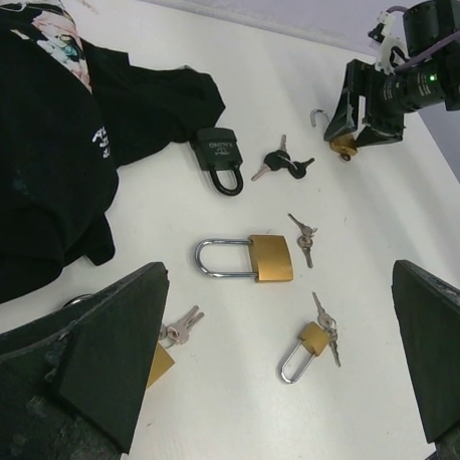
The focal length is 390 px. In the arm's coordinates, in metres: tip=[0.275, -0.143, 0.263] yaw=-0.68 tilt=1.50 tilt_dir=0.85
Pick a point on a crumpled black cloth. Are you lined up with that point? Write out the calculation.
Crumpled black cloth: pixel (27, 159)
Where the gripper would land, going straight down: (135, 391)
Error right in the image ≈ -0.122 m
Error up in the image ≈ 0.122 m
Image right, in the arm's axes = (cos(yaw), sin(yaw)) = (cos(-0.68), sin(-0.68)) = (0.778, -0.629)
Image up, in the arm's axes = (-sin(yaw), cos(yaw)) = (0.629, 0.778)
Move = error right × image right + error up × image up = -0.122 × (0.778, -0.629) + 0.122 × (0.629, 0.778) = (-0.018, 0.172) m
Target = tip + move = (0.275, -0.143) + (-0.018, 0.172) = (0.257, 0.029) m
Distance to move = √((-0.018)² + 0.172²) = 0.173 m
Lined up (within 0.02 m)? 0.173 ≥ 0.02, so no
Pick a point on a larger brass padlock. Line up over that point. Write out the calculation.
Larger brass padlock: pixel (270, 260)
Where the gripper would land, going straight down: (135, 391)
Error right in the image ≈ 0.117 m
Error up in the image ≈ 0.147 m
Image right, in the arm's axes = (cos(yaw), sin(yaw)) = (cos(-0.68), sin(-0.68)) = (0.778, -0.629)
Image up, in the arm's axes = (-sin(yaw), cos(yaw)) = (0.629, 0.778)
Move = error right × image right + error up × image up = 0.117 × (0.778, -0.629) + 0.147 × (0.629, 0.778) = (0.183, 0.041) m
Target = tip + move = (0.275, -0.143) + (0.183, 0.041) = (0.458, -0.102) m
Distance to move = √(0.183² + 0.041²) = 0.188 m
Lined up already (within 0.02 m)? 0.188 ≥ 0.02, so no
